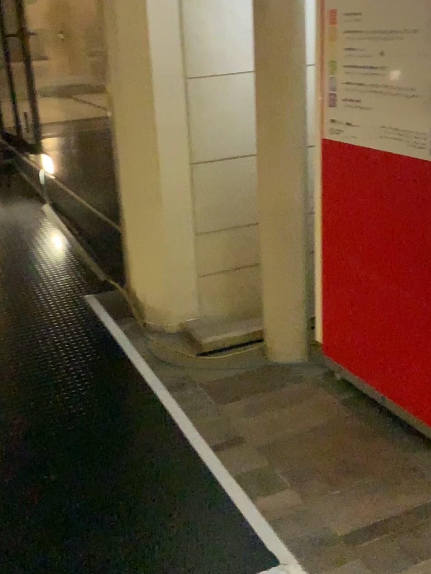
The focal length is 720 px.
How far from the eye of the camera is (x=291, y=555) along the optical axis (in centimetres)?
215

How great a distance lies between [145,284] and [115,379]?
761mm

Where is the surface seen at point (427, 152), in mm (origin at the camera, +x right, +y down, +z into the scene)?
(688, -438, 2333)

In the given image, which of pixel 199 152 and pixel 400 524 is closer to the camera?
pixel 400 524

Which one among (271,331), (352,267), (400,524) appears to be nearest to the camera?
(400,524)

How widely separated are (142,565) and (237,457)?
653mm

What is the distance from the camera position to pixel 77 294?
3.84 metres

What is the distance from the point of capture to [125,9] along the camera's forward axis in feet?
10.4

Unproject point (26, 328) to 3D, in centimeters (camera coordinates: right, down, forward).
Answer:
(-91, 20, 347)

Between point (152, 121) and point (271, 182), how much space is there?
2.24 feet

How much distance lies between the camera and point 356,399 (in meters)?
2.99

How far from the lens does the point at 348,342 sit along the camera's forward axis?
118 inches

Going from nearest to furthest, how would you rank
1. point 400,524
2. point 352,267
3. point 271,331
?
point 400,524 < point 352,267 < point 271,331

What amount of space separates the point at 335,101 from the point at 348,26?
29 centimetres

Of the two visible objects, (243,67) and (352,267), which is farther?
(243,67)

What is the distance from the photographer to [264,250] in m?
3.17

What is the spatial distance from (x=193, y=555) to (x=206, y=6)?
2362mm

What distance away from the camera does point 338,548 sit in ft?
7.16

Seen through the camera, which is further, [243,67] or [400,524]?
[243,67]

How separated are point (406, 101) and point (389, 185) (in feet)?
1.03

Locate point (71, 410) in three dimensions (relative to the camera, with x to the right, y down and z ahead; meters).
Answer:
(-0.57, 0.48, 2.84)

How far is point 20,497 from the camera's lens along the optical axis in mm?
2369

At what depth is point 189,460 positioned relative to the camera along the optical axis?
2.53 meters
